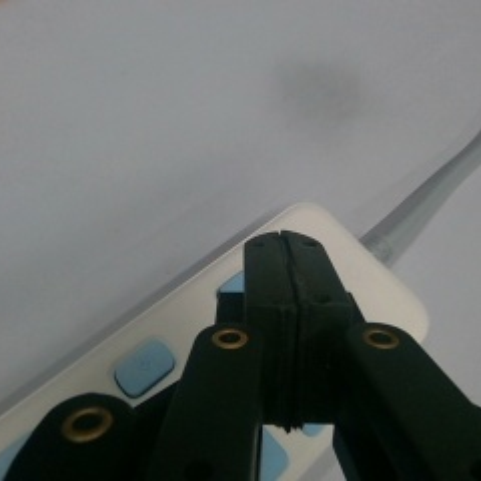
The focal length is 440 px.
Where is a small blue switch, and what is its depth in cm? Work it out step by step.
Position in the image: (147, 365)
Edge pixels: (121, 385), (167, 349)
Size in pixels = √((167 − 121)² + (385 − 349)²) = 58 px
Real size ≈ 1.7 cm
Distance = focal length × real size / size in pixels = 440 × 1.7 / 58 = 12.9 cm
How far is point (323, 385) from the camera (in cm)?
8.1
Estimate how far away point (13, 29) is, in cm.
24.0
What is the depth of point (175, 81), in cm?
23.9
